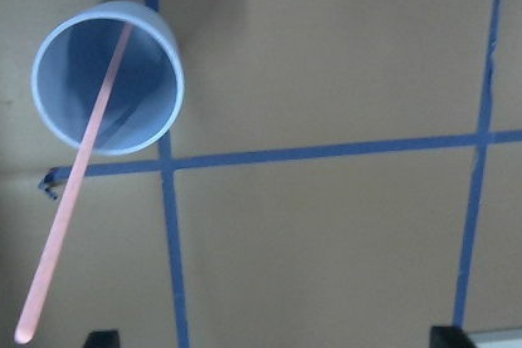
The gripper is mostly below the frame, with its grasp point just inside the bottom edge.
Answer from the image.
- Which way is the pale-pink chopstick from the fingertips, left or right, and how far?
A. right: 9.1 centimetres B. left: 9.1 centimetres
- B
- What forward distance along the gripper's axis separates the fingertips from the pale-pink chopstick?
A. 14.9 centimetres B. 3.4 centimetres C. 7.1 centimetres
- C
